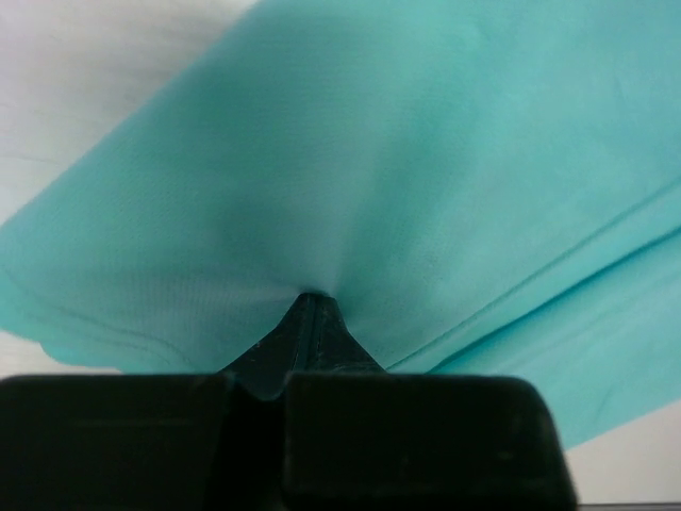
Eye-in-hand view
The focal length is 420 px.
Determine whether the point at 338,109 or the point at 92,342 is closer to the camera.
the point at 338,109
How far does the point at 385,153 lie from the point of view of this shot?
~126 millimetres
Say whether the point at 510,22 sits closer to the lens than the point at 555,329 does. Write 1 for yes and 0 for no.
1
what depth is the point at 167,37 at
~104 millimetres
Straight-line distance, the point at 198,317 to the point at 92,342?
~40 millimetres
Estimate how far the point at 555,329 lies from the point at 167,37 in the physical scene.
~174 millimetres
